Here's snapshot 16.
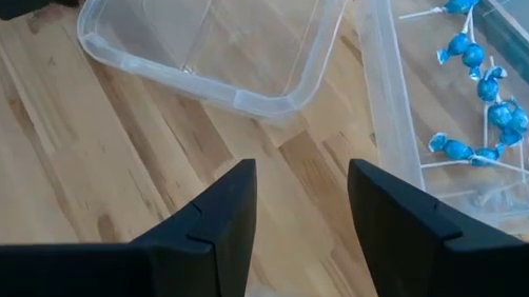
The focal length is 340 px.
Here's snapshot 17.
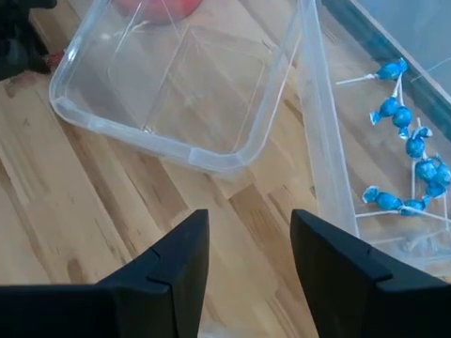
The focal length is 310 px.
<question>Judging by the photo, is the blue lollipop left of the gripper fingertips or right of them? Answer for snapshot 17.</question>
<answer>right</answer>
